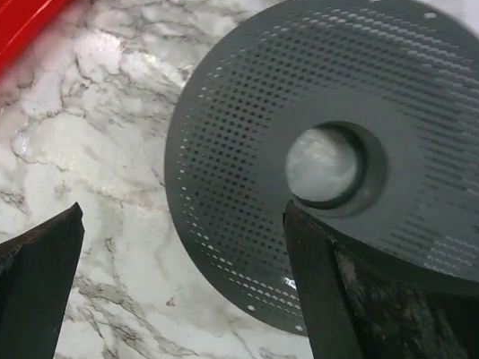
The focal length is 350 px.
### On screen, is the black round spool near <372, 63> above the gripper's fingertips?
yes

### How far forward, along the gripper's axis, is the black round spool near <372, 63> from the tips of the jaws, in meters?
~0.085 m

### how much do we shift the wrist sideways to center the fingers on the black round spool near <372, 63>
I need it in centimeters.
10.2 cm right

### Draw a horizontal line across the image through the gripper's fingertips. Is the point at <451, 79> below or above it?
above

